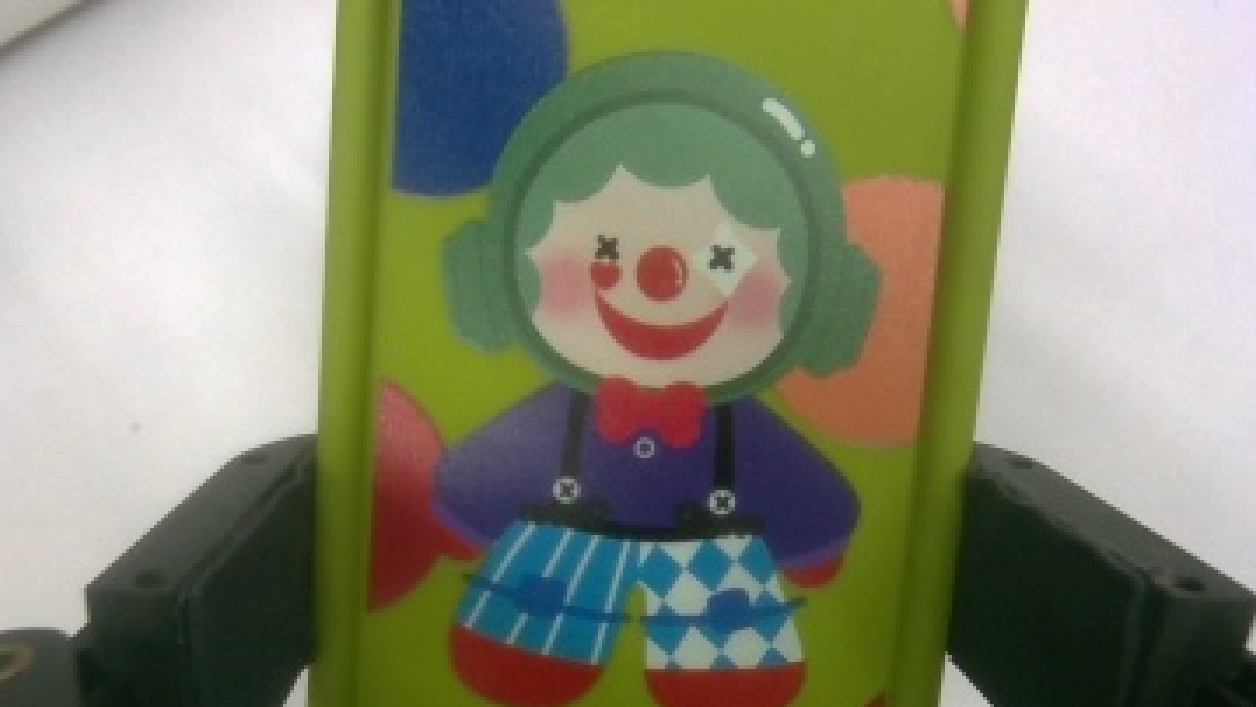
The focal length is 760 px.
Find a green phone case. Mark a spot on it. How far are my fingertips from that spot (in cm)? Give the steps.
Where the fingertips would meet: at (615, 463), depth ~ 11.2 cm
Green phone case: at (666, 187), depth ~ 7.7 cm
Ahead = object depth - fingertip depth = 7.7 - 11.2 = -3.5 cm
Right of the fingertips ~ 0.2 cm
Down from the fingertips ~ -3.0 cm
Straight-line distance = sqrt(ahead**2 + right**2 + down**2) = sqrt((-3.5)**2 + 0.2**2 + (-3.0)**2) = 4.6 cm
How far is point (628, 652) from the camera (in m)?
0.08
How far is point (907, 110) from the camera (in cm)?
7.4
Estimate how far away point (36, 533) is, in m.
0.18
